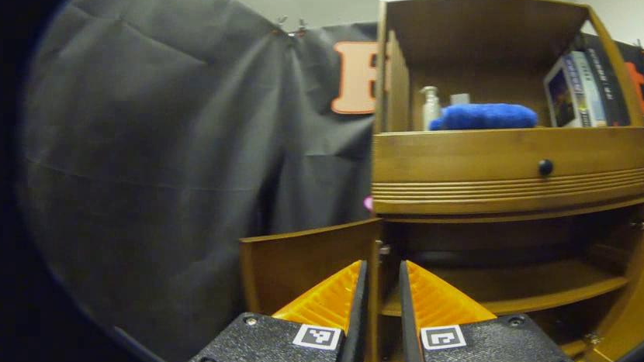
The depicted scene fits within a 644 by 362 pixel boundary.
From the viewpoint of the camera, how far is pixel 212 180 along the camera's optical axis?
58.9cm

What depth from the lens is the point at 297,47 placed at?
88.0cm

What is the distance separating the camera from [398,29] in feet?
1.79

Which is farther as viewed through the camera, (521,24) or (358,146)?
(358,146)

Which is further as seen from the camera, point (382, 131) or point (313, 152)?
point (313, 152)

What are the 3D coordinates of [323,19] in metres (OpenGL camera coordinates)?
(-0.050, 0.881, -0.982)

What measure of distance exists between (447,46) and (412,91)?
214 mm

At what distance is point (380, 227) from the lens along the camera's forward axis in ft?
1.23

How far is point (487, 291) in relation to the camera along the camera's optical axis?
1.356 feet

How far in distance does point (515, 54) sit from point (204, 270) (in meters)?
1.12

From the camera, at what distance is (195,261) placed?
0.53 meters

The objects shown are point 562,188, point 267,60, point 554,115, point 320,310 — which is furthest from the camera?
point 267,60

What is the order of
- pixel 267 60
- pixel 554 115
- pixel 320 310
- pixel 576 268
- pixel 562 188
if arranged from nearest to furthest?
pixel 320 310 → pixel 562 188 → pixel 576 268 → pixel 554 115 → pixel 267 60

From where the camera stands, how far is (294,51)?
0.88 meters

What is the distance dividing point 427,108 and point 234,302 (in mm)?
810

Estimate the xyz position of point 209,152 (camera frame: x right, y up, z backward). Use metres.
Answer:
(-0.294, 0.070, -0.589)

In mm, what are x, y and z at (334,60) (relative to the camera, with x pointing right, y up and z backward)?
(26, 505, -823)

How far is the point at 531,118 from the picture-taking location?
11.11 inches

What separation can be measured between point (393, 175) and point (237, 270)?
1.684ft

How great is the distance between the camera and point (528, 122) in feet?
0.93

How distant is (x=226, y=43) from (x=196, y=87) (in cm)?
21.0

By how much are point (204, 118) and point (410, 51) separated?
2.134 ft

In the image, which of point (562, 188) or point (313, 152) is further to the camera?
point (313, 152)
